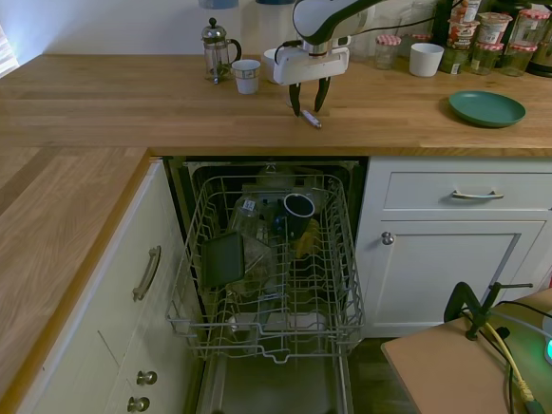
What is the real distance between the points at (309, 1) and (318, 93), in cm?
31.6
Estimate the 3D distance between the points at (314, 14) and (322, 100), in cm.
31.4
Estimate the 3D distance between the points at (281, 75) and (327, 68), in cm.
12.9
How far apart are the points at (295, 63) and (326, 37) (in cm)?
16.9
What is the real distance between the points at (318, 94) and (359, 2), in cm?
36.7
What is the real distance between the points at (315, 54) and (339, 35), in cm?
13.5
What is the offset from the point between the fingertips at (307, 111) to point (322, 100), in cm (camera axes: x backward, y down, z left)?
1.0, -2.8, -3.9
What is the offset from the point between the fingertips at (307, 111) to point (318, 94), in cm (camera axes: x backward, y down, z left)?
0.7, -4.3, -2.9
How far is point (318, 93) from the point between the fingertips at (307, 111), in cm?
5.5
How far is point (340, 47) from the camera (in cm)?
88.5
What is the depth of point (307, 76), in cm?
90.5
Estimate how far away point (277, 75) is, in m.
0.870
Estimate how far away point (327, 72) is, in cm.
92.9
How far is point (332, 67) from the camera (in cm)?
92.8
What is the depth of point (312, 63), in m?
0.893
